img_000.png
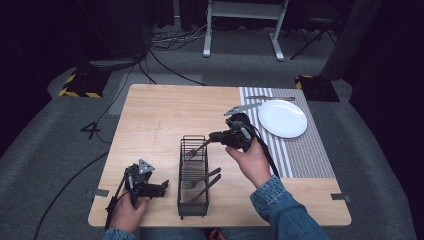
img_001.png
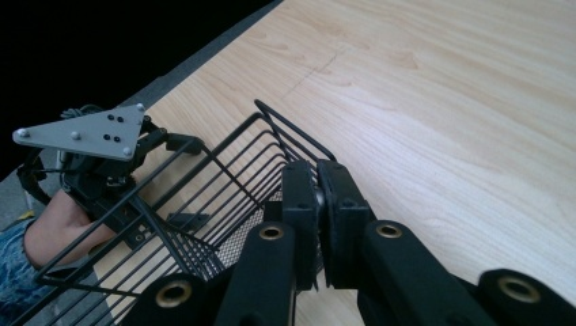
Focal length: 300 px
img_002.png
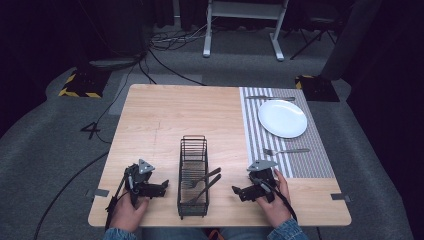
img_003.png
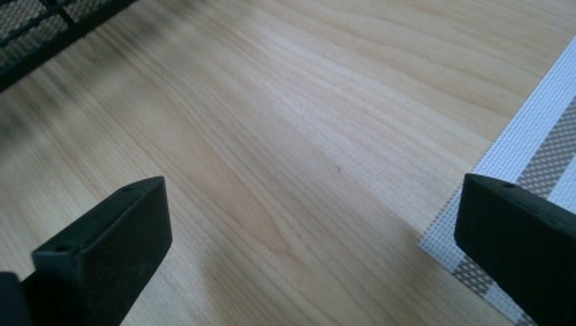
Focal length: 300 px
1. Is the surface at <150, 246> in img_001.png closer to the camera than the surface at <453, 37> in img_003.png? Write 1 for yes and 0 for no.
0
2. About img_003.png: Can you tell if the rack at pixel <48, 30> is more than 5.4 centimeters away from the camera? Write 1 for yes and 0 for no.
1
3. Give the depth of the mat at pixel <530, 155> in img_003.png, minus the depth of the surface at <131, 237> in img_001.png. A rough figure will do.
-16 centimeters
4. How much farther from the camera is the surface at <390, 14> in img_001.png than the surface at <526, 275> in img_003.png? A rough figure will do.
32 centimeters
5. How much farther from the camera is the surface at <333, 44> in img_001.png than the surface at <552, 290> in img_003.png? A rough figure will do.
33 centimeters
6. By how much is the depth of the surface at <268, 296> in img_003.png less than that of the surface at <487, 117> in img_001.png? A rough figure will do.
18 centimeters
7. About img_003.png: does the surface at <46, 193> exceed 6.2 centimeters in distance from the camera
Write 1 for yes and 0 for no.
1
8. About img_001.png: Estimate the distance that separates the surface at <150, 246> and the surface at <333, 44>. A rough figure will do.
roughly 33 centimeters
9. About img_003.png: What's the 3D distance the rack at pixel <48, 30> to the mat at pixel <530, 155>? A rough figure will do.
roughly 20 centimeters
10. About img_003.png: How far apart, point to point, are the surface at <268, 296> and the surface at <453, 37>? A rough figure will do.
roughly 15 centimeters
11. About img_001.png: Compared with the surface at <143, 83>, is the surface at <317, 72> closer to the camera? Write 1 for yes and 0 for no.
1
